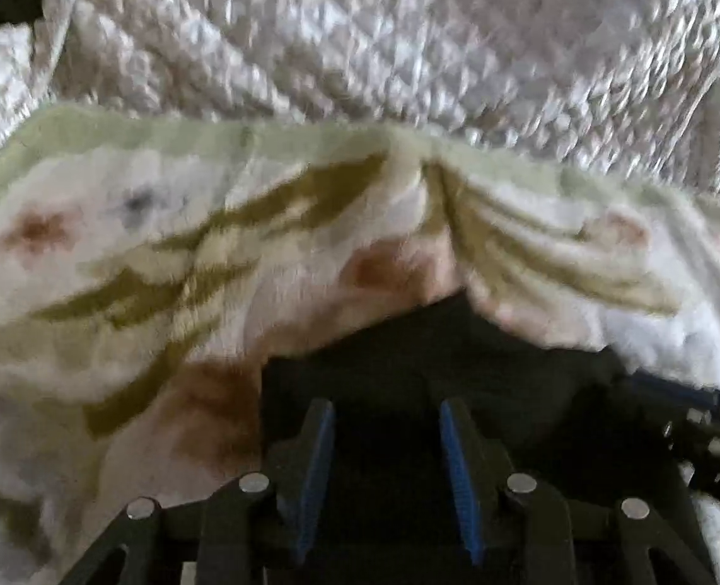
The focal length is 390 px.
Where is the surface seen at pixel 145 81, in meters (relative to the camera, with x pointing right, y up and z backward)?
(-0.214, 0.209, -0.299)

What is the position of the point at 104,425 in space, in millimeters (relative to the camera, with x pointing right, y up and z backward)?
(-116, -58, -139)

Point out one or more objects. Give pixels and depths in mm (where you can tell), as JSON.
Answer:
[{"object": "white quilted bedspread", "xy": [391, 0], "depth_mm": 294}, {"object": "floral fleece blanket", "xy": [107, 278], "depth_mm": 185}, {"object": "black pants", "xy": [441, 366]}]

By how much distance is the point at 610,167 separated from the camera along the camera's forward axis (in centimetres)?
41.8

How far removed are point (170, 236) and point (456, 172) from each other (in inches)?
8.76

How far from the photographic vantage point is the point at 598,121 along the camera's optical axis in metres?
0.38

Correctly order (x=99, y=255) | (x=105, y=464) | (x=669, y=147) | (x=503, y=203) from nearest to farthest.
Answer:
(x=105, y=464)
(x=99, y=255)
(x=503, y=203)
(x=669, y=147)

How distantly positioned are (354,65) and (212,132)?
146mm

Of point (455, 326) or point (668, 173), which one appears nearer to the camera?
point (455, 326)

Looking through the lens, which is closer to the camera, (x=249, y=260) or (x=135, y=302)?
(x=135, y=302)

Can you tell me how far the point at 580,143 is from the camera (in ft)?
1.32

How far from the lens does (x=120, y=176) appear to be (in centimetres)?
24.1

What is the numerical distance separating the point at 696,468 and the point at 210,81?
0.43 metres

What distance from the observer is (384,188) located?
26.1 centimetres

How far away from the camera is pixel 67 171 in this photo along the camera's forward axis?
0.23m

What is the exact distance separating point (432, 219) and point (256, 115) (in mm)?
211

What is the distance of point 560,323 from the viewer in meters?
0.22

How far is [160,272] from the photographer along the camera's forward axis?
0.647 feet
